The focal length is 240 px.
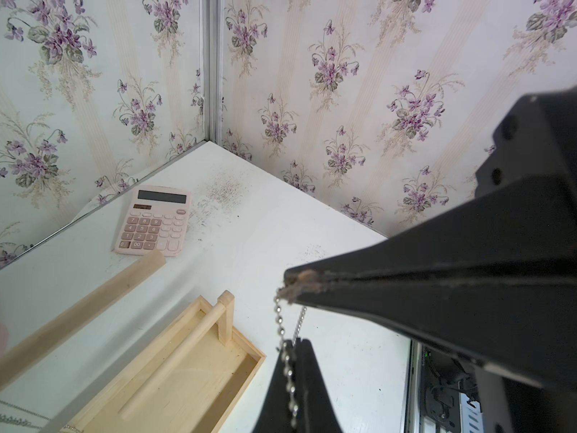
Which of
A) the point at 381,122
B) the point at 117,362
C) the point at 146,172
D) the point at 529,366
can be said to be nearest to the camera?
the point at 529,366

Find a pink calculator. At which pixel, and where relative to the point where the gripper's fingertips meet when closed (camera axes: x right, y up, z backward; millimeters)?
[154,221], offset (-283, 39, -424)

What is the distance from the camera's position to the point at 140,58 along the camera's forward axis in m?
0.512

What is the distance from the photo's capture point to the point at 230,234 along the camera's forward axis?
0.570 meters

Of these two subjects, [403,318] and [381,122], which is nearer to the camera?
[403,318]

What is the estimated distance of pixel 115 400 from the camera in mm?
350

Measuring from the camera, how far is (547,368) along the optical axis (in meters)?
0.048

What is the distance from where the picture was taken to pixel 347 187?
72.3 centimetres

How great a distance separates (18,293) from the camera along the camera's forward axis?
1.338 feet

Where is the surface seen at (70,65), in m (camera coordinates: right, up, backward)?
(-0.361, 0.236, -0.415)

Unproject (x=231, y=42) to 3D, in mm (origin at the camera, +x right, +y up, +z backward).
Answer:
(-147, 421, -629)

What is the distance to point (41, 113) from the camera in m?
0.410

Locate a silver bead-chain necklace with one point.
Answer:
(280, 323)

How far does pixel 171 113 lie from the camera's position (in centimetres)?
64.7

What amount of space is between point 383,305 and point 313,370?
0.030 m

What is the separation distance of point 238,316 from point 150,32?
56.1 cm

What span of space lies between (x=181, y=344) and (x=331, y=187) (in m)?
0.574

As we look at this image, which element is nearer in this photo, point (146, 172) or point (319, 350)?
point (319, 350)
